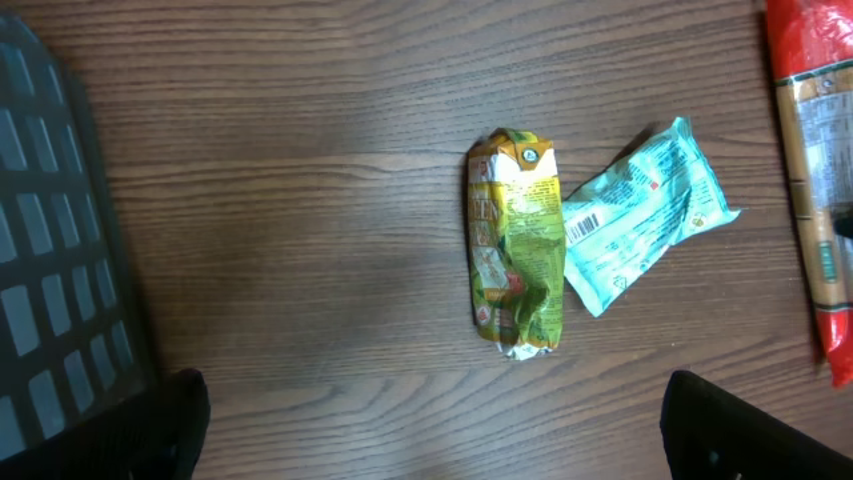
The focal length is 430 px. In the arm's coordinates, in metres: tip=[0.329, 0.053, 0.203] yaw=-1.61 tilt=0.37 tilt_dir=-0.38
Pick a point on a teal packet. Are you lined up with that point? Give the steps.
Teal packet: pixel (653, 202)
Spot straight below the gripper: (388, 256)
Error right in the picture ≈ 0.180 m
Error up in the picture ≈ 0.039 m
Picture right, in the arm's axes = (cos(yaw), sin(yaw)) = (cos(-1.61), sin(-1.61)) = (-0.039, -0.999)
Picture up, in the arm's axes = (-sin(yaw), cos(yaw)) = (0.999, -0.039)
Move = error right · picture right + error up · picture up = 0.180 · (-0.039, -0.999) + 0.039 · (0.999, -0.039) = (0.032, -0.181) m
Target = tip + move = (0.329, 0.053) + (0.032, -0.181) = (0.361, -0.128) m
Length of the move = √(0.032² + (-0.181)²) = 0.184 m
Lined up (within 0.02 m)? 0.184 ≥ 0.02, so no
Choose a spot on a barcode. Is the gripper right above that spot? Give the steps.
Barcode: pixel (584, 227)
Spot straight below the gripper: (388, 256)
Error right in the picture ≈ 0.131 m
Error up in the picture ≈ 0.022 m
Picture right, in the arm's axes = (cos(yaw), sin(yaw)) = (cos(-1.61), sin(-1.61)) = (-0.039, -0.999)
Picture up, in the arm's axes = (-sin(yaw), cos(yaw)) = (0.999, -0.039)
Move = error right · picture right + error up · picture up = 0.131 · (-0.039, -0.999) + 0.022 · (0.999, -0.039) = (0.017, -0.132) m
Target = tip + move = (0.329, 0.053) + (0.017, -0.132) = (0.346, -0.079) m
Length of the move = √(0.017² + (-0.132)²) = 0.133 m
Lined up (within 0.02 m)? 0.133 ≥ 0.02, so no
